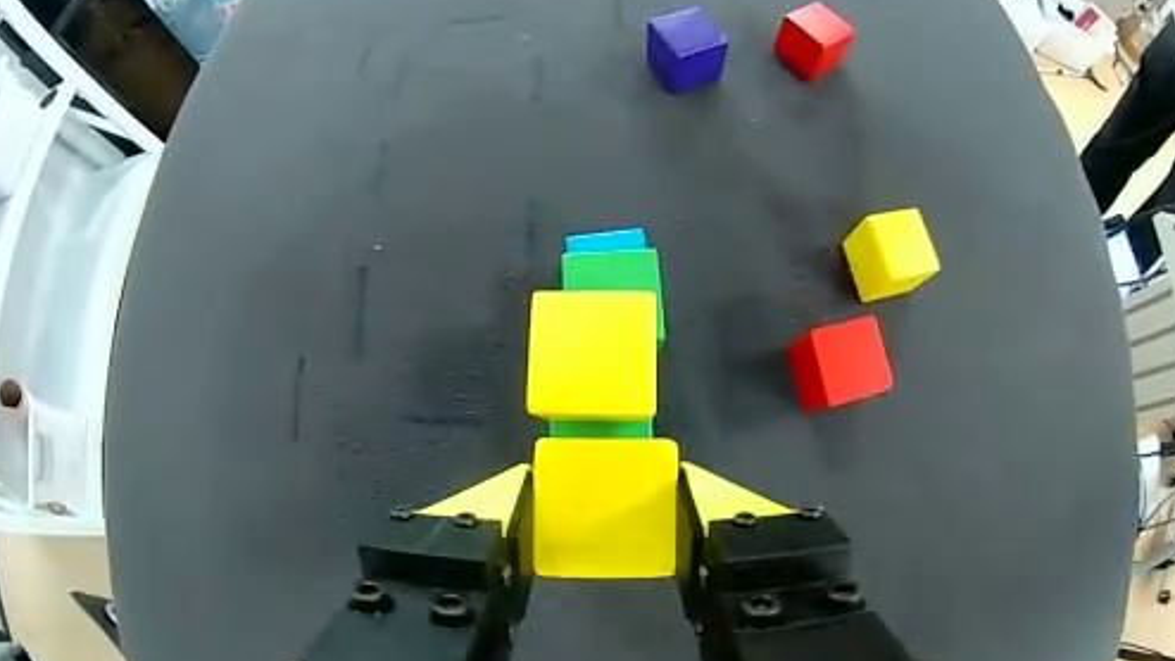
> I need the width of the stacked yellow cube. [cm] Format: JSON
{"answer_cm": 3.2}
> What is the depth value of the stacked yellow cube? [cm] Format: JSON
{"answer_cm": 12.3}
